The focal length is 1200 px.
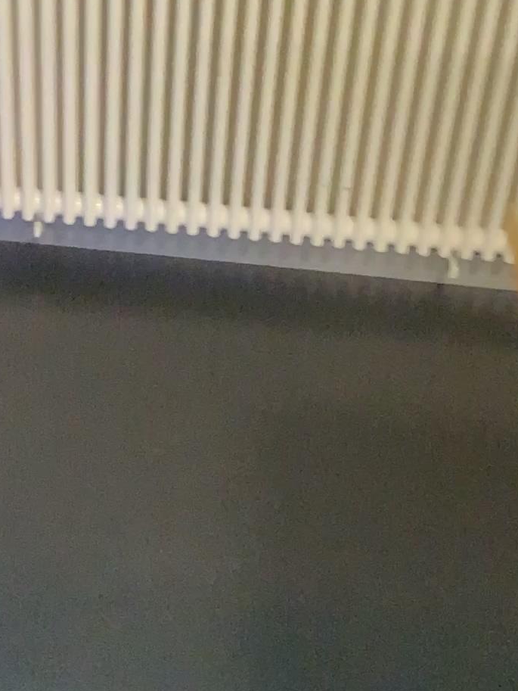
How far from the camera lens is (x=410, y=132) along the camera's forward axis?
2.52 metres

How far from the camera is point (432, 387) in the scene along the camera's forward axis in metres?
2.40

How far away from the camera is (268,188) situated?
259 cm

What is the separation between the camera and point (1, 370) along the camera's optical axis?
2327 millimetres

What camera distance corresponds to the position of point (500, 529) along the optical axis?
2.06 m

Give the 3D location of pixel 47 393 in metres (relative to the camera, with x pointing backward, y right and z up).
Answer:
(-2.28, -0.40, -0.09)

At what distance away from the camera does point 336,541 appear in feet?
6.57

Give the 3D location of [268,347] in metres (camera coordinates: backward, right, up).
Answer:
(-2.48, 0.02, -0.01)

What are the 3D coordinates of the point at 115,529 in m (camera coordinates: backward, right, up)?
(-1.97, -0.24, -0.30)

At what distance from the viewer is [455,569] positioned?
197 cm

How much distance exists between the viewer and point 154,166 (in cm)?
258

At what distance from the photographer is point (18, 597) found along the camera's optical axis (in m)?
1.82
